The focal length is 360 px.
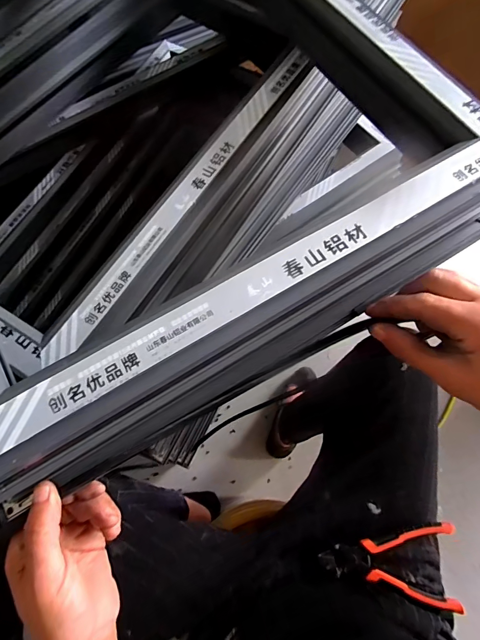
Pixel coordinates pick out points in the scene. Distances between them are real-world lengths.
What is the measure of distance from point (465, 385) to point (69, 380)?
0.281 m

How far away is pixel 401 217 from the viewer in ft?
0.883

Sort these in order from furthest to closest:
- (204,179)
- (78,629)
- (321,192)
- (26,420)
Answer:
(321,192)
(204,179)
(78,629)
(26,420)

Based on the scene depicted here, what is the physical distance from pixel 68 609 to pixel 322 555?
0.314m

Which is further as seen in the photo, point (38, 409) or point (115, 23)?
point (115, 23)

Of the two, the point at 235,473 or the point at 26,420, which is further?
the point at 235,473

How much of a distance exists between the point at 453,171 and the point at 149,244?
273 millimetres

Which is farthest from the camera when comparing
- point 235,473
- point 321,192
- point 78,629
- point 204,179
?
point 235,473

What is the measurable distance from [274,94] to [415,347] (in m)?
0.339

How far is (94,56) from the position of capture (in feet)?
2.337

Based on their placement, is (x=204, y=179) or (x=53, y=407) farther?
(x=204, y=179)

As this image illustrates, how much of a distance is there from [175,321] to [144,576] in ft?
1.347

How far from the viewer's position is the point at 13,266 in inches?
29.98

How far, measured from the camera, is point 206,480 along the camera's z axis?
0.916m

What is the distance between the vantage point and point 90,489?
0.279 m

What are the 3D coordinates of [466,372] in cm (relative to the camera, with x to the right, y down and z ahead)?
(16.6, 3.9, 26.4)

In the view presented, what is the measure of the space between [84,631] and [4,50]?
2.486 ft

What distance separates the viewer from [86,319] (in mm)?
327

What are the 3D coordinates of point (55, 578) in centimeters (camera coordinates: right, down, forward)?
(-12.3, 17.4, 24.3)

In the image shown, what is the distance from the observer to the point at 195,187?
38.0 centimetres

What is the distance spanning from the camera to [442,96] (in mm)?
319

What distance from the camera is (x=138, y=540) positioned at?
1.653 ft

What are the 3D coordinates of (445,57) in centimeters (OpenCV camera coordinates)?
(57.8, -73.9, 101.7)
